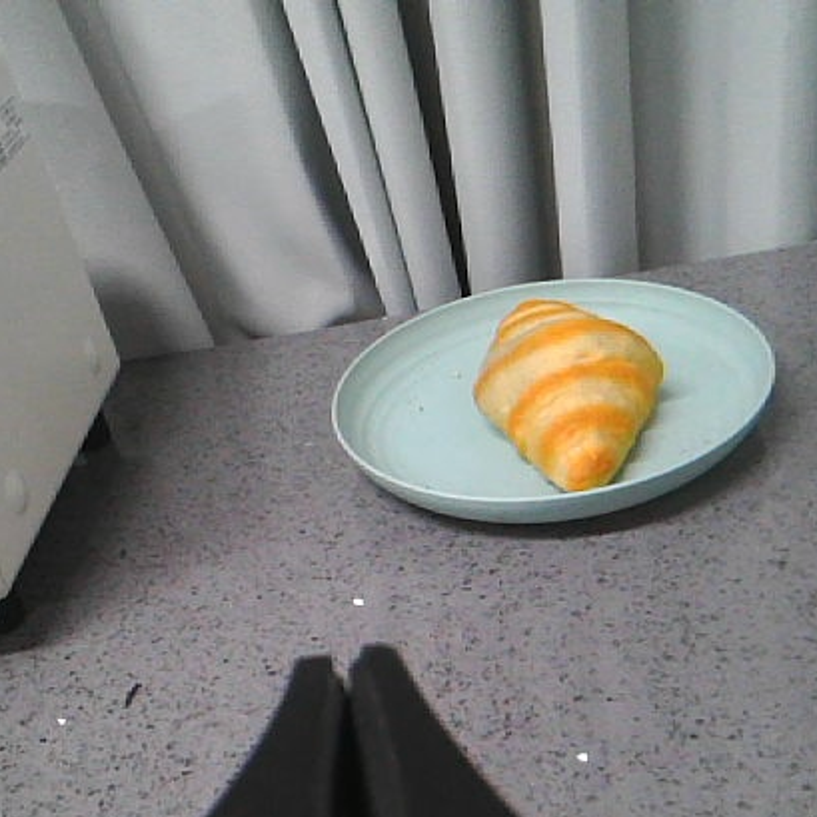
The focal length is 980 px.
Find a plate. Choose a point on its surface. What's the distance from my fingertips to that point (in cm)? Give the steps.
Where the fingertips would meet: at (357, 724), depth ~ 11.7 cm
Plate: at (412, 430), depth ~ 48.0 cm
Ahead = object depth - fingertip depth = 48.0 - 11.7 = 36.3 cm
Right of the fingertips ~ 2.9 cm
Down from the fingertips ~ -4.6 cm
Straight-line distance = sqrt(ahead**2 + right**2 + down**2) = sqrt(36.3**2 + 2.9**2 + (-4.6)**2) = 36.7 cm
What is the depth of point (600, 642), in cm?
34.7
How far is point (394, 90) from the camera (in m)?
0.533
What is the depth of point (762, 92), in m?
0.542
